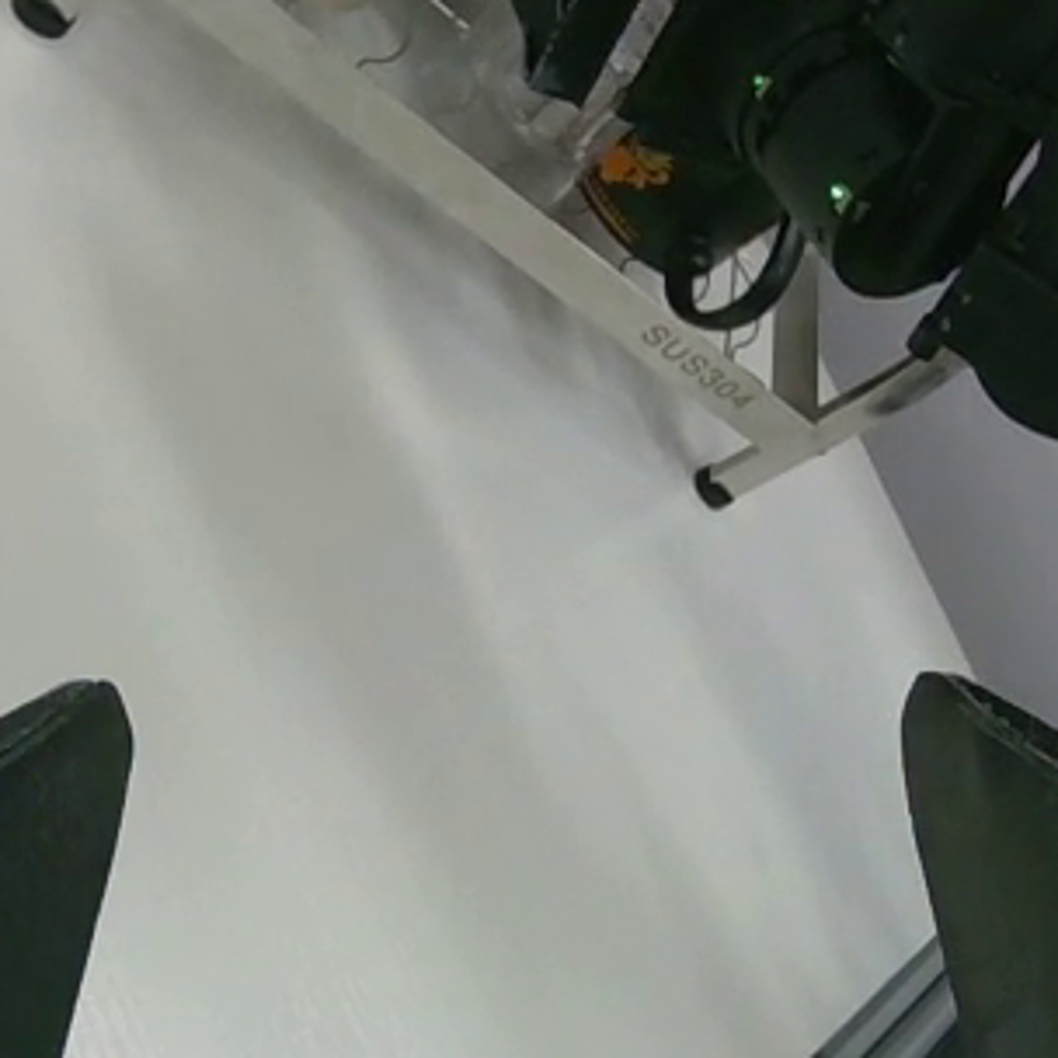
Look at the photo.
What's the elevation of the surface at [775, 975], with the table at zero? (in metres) 0.000
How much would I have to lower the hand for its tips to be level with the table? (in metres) 0.286
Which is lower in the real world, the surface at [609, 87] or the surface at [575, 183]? surface at [575, 183]
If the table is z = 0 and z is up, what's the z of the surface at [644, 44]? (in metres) 0.170
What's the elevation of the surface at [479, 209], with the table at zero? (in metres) 0.061
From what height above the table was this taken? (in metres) 0.393
